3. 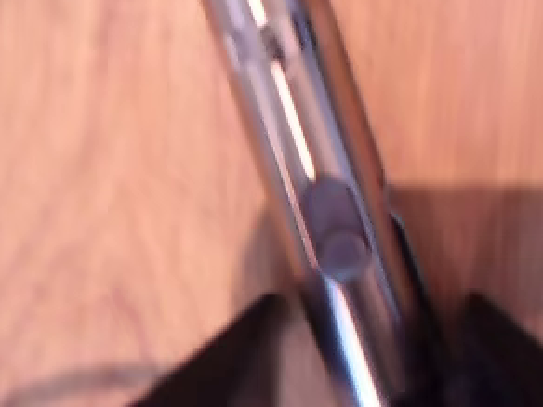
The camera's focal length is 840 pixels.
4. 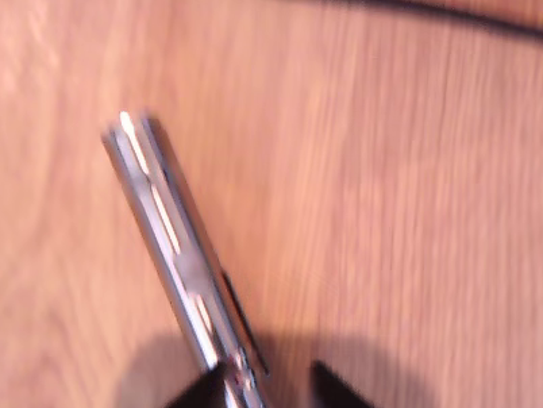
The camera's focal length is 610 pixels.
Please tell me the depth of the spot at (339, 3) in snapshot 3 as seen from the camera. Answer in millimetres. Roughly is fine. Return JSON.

{"value_mm": 130}

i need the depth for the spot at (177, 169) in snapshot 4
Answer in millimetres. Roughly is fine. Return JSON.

{"value_mm": 178}

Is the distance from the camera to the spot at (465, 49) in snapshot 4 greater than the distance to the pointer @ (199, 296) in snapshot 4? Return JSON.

{"value": true}

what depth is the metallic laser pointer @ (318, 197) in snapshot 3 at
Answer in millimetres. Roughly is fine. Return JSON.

{"value_mm": 121}

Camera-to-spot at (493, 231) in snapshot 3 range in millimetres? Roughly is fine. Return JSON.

{"value_mm": 136}

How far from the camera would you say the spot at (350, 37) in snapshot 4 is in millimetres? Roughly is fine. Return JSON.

{"value_mm": 193}

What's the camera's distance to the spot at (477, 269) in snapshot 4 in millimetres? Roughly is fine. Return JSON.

{"value_mm": 201}

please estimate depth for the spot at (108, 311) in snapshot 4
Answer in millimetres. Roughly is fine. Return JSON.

{"value_mm": 179}

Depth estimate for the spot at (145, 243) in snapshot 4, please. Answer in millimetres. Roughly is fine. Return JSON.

{"value_mm": 181}

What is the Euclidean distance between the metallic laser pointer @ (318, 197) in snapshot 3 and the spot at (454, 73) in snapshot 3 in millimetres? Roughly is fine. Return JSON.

{"value_mm": 32}

